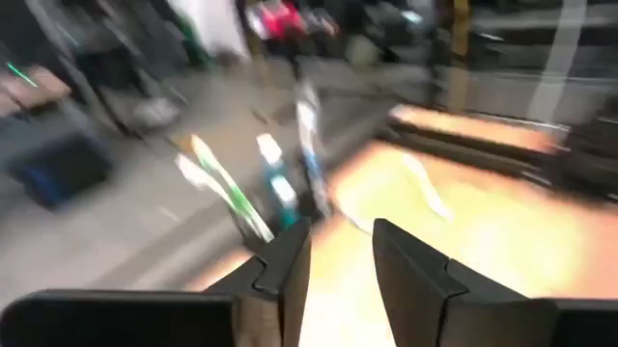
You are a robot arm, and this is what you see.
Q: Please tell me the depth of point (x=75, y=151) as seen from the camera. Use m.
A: 2.266
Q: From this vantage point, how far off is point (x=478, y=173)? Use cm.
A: 55.5
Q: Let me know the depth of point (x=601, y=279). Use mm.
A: 361
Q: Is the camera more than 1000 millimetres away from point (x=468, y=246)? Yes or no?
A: No
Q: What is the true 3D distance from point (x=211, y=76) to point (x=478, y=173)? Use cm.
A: 467.5
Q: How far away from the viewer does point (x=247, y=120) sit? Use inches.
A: 121.3
